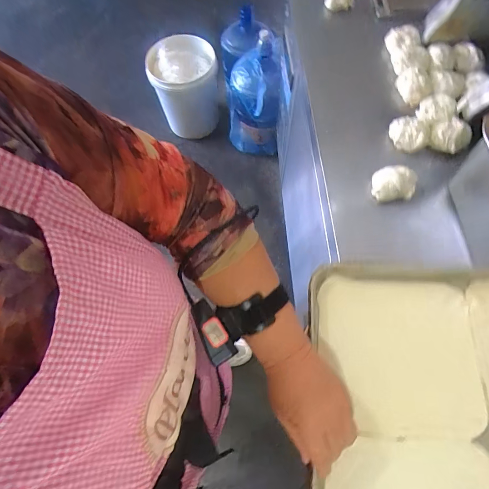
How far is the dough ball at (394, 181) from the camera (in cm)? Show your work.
Endpoints: (371, 183), (416, 183)
Actual span ≈ 8.8 cm
Span in pixels = 416 − 371 = 45 px
Focal length ≈ 330 px
Depth = focal length × actual span ÷ span in pixels = 330 × 8.8 ÷ 45 = 64.5 cm
